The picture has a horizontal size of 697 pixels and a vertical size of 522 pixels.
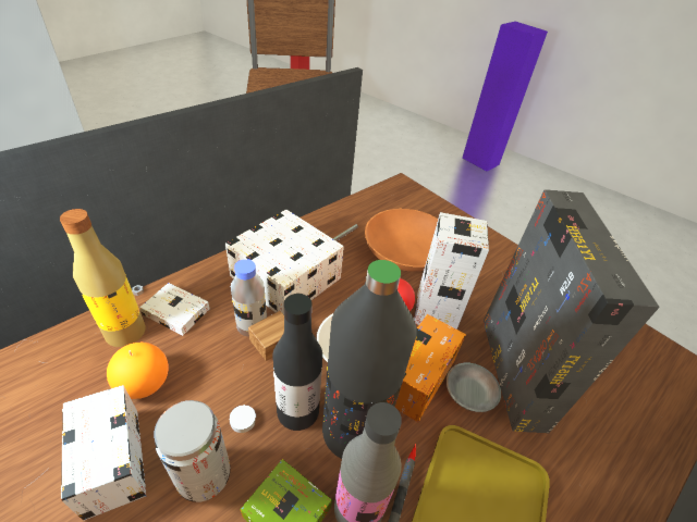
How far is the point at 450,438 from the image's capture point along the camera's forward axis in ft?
1.96

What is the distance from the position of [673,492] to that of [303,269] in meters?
0.60

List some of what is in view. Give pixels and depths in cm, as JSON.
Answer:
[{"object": "box", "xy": [428, 365], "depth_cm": 59.7}, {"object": "bottle", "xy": [102, 283], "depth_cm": 57.6}]

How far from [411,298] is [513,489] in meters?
0.30

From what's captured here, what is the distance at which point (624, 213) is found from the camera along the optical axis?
235.2cm

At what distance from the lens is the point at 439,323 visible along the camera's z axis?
2.146 feet

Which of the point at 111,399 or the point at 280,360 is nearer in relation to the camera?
the point at 280,360

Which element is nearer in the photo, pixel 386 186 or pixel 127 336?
pixel 127 336

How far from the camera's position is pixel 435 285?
0.67m

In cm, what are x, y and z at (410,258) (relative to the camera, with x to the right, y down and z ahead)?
(12.3, -0.5, 86.3)

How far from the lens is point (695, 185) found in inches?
88.94

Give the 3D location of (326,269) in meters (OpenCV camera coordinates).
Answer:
(-0.039, 0.014, 0.749)

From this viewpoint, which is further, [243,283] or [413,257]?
[413,257]

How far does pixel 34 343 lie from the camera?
25.95 inches

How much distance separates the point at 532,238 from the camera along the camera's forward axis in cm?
59.7

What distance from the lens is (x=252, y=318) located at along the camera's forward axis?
2.190ft

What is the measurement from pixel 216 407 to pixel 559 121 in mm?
2589

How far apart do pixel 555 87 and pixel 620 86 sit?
0.32 meters
